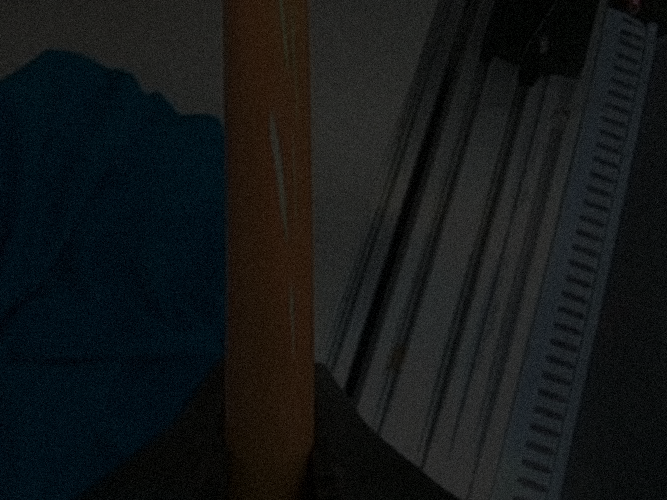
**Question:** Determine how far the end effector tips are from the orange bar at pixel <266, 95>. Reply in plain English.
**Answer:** 2.6 in away.

